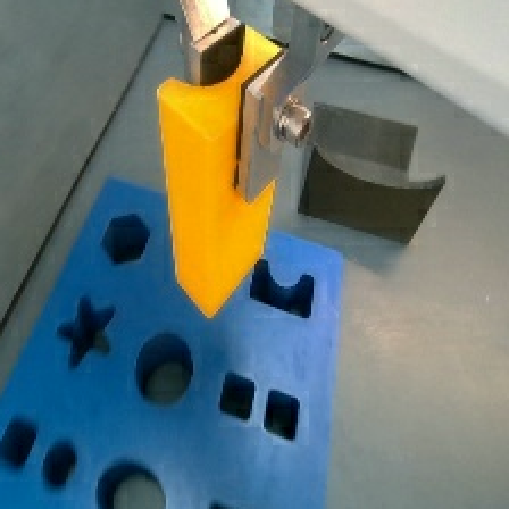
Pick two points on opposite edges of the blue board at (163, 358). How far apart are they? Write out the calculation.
True size ≈ 23.2 cm
Opposite edges: (25, 348), (333, 372)
Size in the image = √((333 − 25)² + (372 − 348)²) = 309 px
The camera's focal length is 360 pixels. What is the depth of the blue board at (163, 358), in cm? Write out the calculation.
Distance = focal length × true size / size in the image = 360 × 23.2 / 309 = 27.0 cm
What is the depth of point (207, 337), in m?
0.27
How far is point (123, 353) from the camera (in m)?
0.27
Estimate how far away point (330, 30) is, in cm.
9.8
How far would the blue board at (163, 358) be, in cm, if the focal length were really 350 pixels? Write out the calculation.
Distance = focal length × true size / size in the image = 350 × 23.2 / 309 = 26.3 cm
